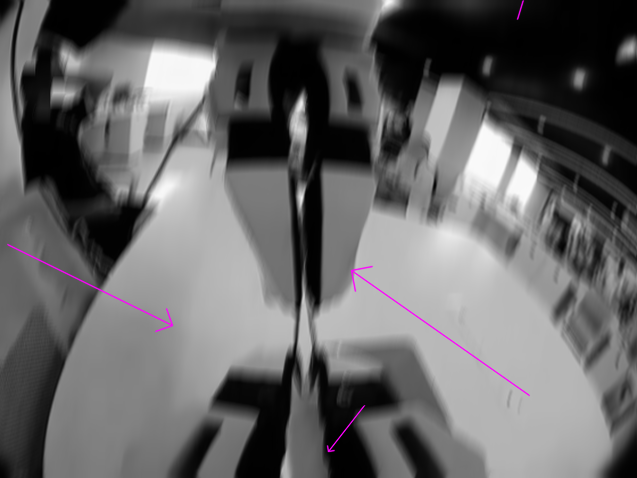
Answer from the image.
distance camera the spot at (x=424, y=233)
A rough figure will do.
Approx. 73 cm.

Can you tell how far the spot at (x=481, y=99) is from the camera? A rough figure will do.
Approx. 305 cm.

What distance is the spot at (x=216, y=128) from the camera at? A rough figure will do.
Approx. 8 cm.

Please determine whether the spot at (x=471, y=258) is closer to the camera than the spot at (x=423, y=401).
No.

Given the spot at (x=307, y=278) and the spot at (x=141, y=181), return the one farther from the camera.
The spot at (x=141, y=181).

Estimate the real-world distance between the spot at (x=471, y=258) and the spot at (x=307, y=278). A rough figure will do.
Approx. 79 cm.

